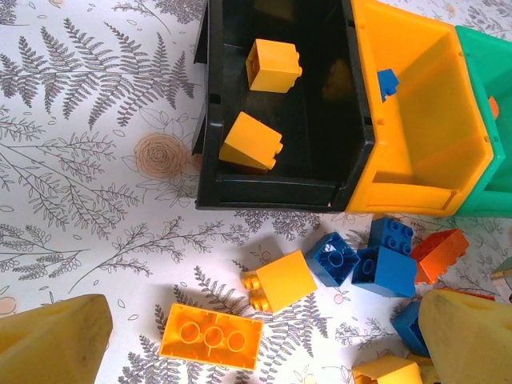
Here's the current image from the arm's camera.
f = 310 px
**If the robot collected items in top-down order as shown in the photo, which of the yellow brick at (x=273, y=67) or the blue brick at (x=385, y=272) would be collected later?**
The blue brick.

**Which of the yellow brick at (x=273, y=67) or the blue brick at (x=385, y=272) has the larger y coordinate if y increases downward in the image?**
The blue brick.

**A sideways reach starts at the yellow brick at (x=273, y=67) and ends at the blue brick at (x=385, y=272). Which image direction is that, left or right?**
Right.

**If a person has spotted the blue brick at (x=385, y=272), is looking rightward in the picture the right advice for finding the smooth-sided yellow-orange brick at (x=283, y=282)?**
No.

